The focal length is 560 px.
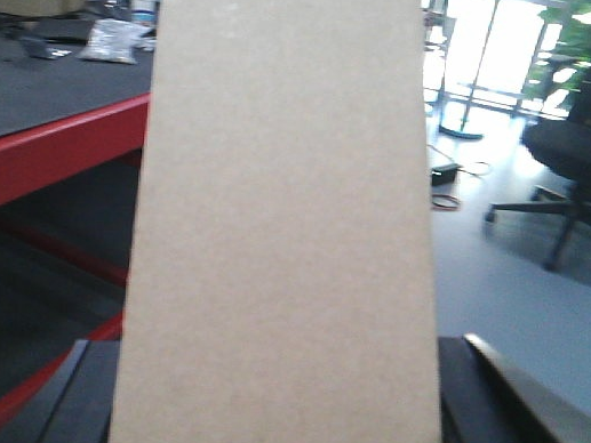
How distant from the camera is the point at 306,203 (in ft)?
0.29

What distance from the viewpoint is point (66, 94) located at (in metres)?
1.09

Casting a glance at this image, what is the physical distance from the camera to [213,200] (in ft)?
0.29

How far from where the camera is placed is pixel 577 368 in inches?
66.96

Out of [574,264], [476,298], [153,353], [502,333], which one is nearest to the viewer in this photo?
[153,353]

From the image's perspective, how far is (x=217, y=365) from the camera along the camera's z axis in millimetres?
82

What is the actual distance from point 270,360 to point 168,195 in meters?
0.03

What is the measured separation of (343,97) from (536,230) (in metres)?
2.56

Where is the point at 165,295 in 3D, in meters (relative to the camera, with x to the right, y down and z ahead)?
(-0.019, 0.011, 0.084)

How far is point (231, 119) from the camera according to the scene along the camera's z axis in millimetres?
92

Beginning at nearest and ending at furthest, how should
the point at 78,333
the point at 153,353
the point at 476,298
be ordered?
the point at 153,353, the point at 78,333, the point at 476,298

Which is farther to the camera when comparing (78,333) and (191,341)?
(78,333)

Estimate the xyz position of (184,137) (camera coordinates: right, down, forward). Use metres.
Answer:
(-0.018, -0.014, 0.090)

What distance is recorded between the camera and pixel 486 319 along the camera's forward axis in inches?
73.38

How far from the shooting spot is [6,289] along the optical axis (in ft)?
5.69

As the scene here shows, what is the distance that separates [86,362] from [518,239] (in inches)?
96.56

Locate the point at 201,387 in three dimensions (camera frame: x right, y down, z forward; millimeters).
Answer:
(-13, 24, 81)

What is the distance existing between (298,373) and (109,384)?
30mm

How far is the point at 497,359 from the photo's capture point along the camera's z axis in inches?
3.84

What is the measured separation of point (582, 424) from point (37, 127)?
980 mm

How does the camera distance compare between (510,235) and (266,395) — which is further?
(510,235)

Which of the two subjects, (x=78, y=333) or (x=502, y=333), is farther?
(x=502, y=333)

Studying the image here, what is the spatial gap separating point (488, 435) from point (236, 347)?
0.04 metres
